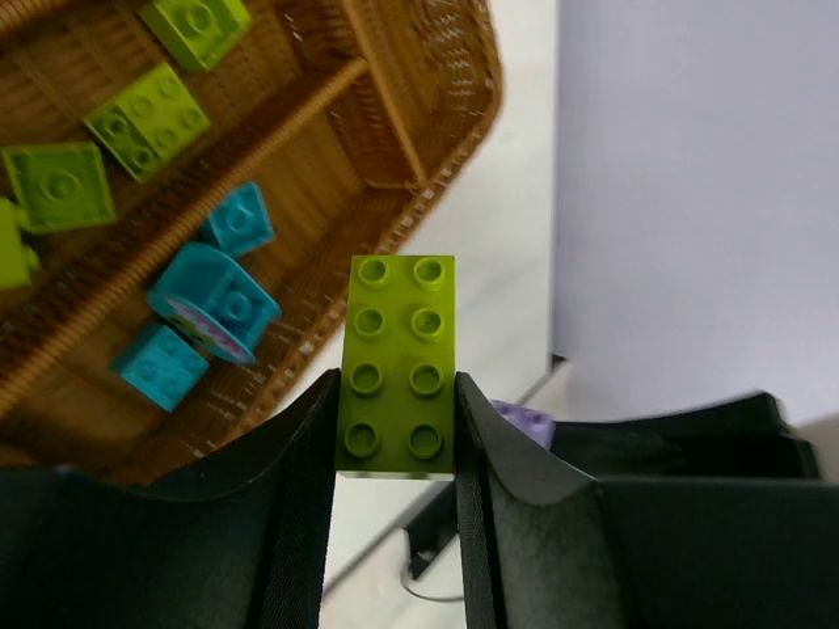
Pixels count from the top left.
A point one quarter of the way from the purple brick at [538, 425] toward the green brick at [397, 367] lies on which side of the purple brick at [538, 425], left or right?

left

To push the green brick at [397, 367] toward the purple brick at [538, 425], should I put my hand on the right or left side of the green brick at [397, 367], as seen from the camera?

left

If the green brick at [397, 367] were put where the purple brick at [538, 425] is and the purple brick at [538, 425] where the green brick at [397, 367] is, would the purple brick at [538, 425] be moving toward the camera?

yes

